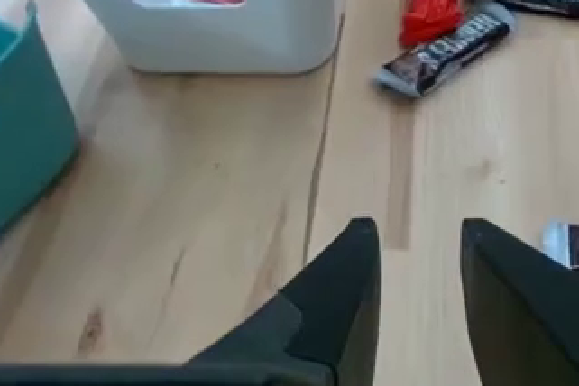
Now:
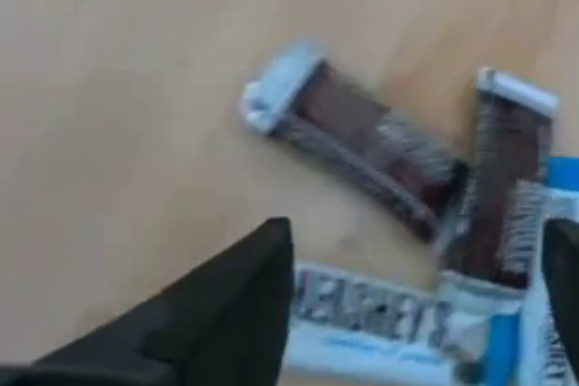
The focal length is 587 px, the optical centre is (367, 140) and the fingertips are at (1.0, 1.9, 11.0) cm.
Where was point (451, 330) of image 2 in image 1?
out of view
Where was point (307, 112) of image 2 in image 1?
out of view
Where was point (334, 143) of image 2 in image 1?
out of view
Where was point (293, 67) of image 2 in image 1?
[558, 237]
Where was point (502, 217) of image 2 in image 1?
out of view
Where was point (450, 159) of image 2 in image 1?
out of view
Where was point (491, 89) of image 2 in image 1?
out of view
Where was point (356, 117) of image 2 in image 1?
out of view
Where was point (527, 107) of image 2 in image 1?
out of view
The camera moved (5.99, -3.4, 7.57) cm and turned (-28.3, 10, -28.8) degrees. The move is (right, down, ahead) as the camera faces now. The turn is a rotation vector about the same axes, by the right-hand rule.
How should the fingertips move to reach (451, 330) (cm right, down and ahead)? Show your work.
In image 1: out of view, so can't triangulate
Estimated depth ~ 17.6 cm
Right of the camera = (x - centre x) * depth / focal length = (451 - 367) * 17.6 / 587 = 2.5 cm
Down from the camera = (y - centre y) * depth / focal length = (330 - 140) * 17.6 / 587 = 5.7 cm
Offset = (right, down, depth) - fingertips = (2.5, 5.7, 17.6) - (1.0, 1.9, 11.0) = (1.5, 3.8, 6.6) cm
If I closed now, would that point be between the fingertips? no
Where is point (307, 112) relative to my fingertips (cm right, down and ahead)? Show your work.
In image 1: out of view, so can't triangulate
Estimated depth ~ 16.7 cm
Right of the camera = (x - centre x) * depth / focal length = (307 - 367) * 16.7 / 587 = -1.7 cm
Down from the camera = (y - centre y) * depth / focal length = (112 - 140) * 16.7 / 587 = -0.8 cm
Offset = (right, down, depth) - fingertips = (-1.7, -0.8, 16.7) - (1.0, 1.9, 11.0) = (-2.7, -2.7, 5.7) cm
If I closed now, would that point be between the fingertips? no
